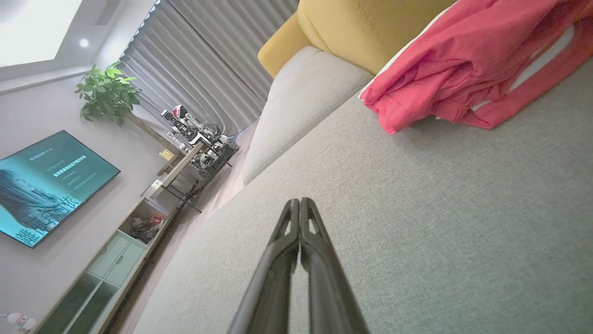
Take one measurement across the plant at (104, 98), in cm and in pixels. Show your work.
Real size ≈ 76.7 cm
Opposite edges: (87, 119), (123, 76)
Apparent size = sqrt((123 - 87)^2 + (119 - 76)^2) = 56 px
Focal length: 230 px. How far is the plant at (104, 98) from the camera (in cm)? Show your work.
Distance = focal length * real size / apparent size = 230 * 76.7 / 56 = 315.0 cm
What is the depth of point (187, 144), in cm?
308.1
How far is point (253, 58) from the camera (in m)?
3.561
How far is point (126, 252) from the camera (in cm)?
210.0
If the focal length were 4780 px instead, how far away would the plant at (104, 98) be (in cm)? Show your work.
Distance = focal length * real size / apparent size = 4780 * 76.7 / 56 = 6546.9 cm
